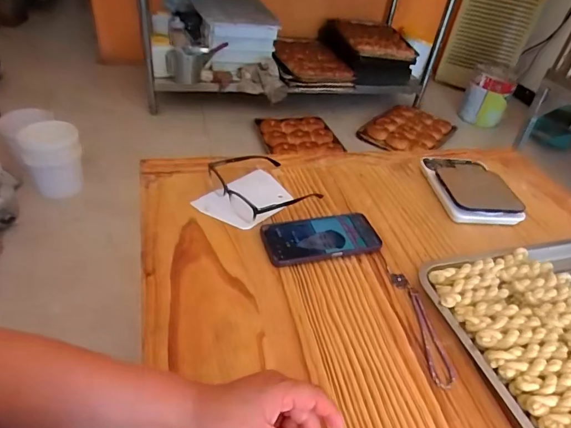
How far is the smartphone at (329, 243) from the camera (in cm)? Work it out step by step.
Opposite edges: (264, 247), (374, 229)
Real size across the view ≈ 15.8 cm
Size in the image = √((374 − 264)² + (247 − 229)²) = 111 px
Focal length ≈ 420 px
Depth = focal length × real size ÷ size in the image = 420 × 15.8 ÷ 111 = 59.8 cm
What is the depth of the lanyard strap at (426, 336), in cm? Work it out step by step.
Opposite edges: (394, 273), (449, 388)
Real size across the view ≈ 15.3 cm
Size in the image = √((449 − 394)² + (388 − 273)²) = 127 px
Depth = focal length × real size ÷ size in the image = 420 × 15.3 ÷ 127 = 50.6 cm
